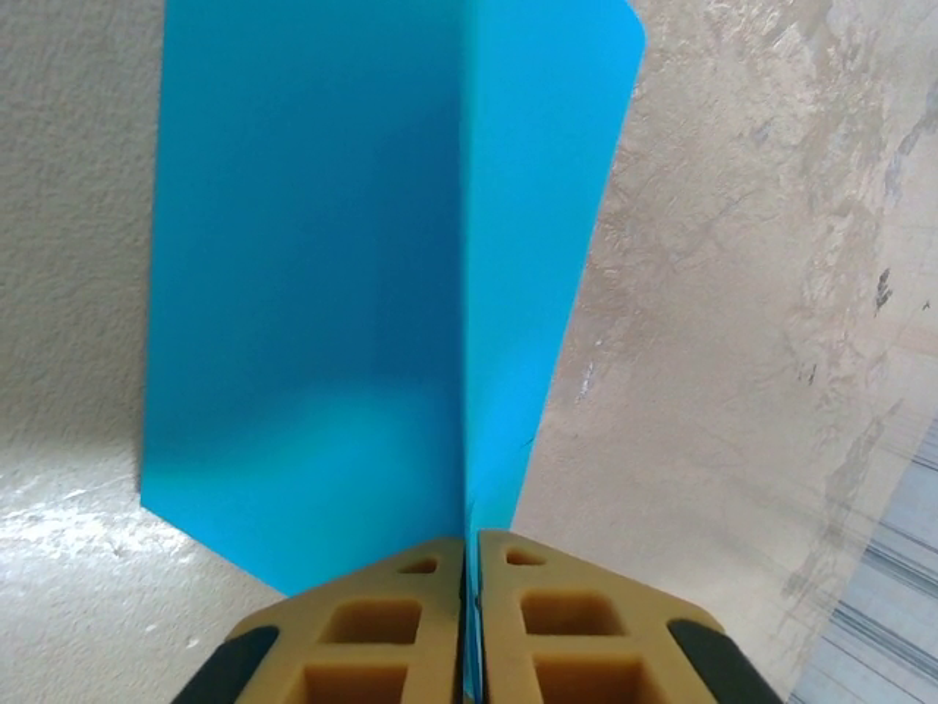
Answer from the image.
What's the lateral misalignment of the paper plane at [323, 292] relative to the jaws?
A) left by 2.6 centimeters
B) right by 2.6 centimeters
A) left by 2.6 centimeters

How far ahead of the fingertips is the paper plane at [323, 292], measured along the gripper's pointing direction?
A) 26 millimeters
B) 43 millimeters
A) 26 millimeters

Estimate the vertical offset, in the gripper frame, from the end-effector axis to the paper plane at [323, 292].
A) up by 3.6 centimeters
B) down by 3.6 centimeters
A) up by 3.6 centimeters

